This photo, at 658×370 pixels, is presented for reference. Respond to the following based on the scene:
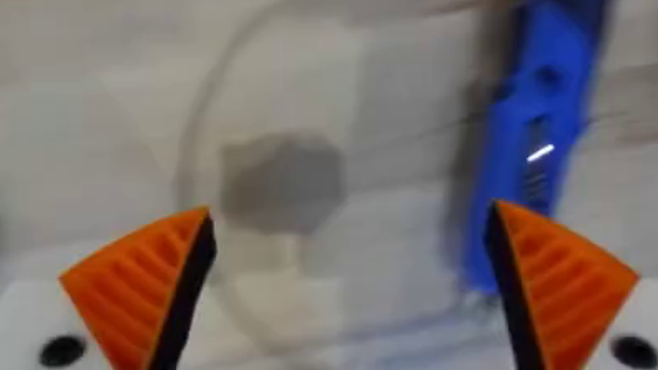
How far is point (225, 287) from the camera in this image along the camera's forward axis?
1.177ft

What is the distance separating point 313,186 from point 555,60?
0.484ft

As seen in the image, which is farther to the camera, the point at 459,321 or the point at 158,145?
the point at 459,321

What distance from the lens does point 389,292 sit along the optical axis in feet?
1.204

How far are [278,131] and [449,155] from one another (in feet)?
0.331

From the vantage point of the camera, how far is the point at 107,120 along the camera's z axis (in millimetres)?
341

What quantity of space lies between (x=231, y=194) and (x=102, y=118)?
0.273 feet

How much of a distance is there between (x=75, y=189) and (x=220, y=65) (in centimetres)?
10.8

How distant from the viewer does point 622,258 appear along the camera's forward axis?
1.239 ft

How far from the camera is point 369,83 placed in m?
0.348

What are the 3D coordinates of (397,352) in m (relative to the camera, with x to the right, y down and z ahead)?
(0.042, 0.103, 0.373)

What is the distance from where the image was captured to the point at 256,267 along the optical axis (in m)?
0.359

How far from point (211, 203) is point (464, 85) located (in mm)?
161

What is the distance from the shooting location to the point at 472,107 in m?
0.355

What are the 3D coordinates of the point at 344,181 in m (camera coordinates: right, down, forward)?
(0.009, -0.002, 0.355)

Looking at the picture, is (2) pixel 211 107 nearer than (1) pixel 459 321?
Yes

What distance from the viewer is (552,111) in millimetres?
315

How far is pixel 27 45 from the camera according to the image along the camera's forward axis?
0.332 m

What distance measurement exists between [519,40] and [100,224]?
25.3 centimetres

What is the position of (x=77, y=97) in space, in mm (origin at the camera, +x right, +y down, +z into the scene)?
(-139, -49, 338)

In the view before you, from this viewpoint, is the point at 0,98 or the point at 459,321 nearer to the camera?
the point at 0,98
